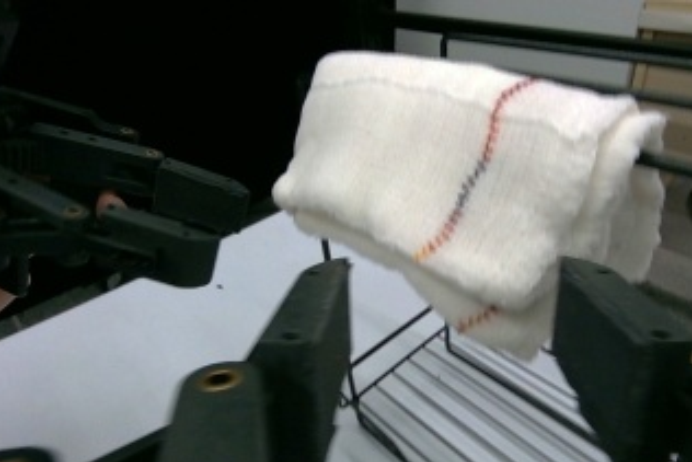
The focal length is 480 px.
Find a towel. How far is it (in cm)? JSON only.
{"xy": [463, 171], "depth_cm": 15.4}
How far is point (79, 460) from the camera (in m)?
0.358
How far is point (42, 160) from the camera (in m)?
0.201
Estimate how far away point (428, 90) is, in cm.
16.4
